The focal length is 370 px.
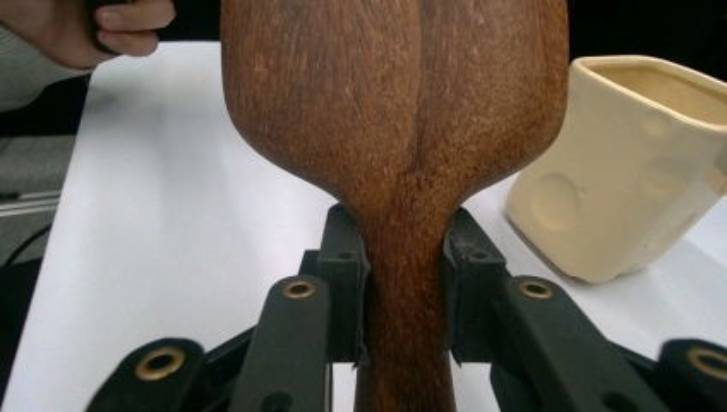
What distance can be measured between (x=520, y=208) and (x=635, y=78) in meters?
0.102

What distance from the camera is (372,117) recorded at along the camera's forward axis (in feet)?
0.272

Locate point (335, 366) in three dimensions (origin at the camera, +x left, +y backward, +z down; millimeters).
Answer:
(13, -172, 74)

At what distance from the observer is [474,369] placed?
0.177m

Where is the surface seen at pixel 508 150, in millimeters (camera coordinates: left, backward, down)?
(-34, -86, -13)

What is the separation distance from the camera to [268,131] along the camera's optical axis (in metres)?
0.083

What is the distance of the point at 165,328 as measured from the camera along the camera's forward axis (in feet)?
0.573

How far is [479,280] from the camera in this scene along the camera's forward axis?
0.236 ft

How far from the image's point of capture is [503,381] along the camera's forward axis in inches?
2.70

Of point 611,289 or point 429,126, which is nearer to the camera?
point 429,126

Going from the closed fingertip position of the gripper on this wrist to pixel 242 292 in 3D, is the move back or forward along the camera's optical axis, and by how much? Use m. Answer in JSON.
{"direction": "forward", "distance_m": 0.082}

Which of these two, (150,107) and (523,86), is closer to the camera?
(523,86)

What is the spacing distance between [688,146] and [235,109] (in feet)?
0.605

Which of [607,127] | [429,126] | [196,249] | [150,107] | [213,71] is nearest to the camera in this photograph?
[429,126]

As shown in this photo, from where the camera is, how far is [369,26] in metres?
0.081

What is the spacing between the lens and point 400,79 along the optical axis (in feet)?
0.270

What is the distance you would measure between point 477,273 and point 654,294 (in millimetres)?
227

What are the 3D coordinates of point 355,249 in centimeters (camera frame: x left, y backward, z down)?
(0.1, -7.7, 0.9)

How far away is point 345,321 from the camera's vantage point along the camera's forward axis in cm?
7.4

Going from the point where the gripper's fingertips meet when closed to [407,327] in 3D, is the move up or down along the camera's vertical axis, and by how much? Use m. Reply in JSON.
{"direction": "down", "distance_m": 0.019}

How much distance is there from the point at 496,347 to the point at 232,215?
0.198 m

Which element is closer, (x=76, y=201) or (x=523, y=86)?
(x=523, y=86)

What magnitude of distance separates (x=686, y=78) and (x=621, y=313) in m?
0.140

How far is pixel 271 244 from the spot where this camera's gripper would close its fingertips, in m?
0.127

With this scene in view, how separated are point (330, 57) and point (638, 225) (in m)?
0.186

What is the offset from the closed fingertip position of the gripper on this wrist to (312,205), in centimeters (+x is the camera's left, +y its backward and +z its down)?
(4.2, -14.0, -0.7)

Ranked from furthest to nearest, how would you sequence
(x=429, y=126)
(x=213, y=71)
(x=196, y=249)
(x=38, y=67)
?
(x=213, y=71) → (x=38, y=67) → (x=196, y=249) → (x=429, y=126)
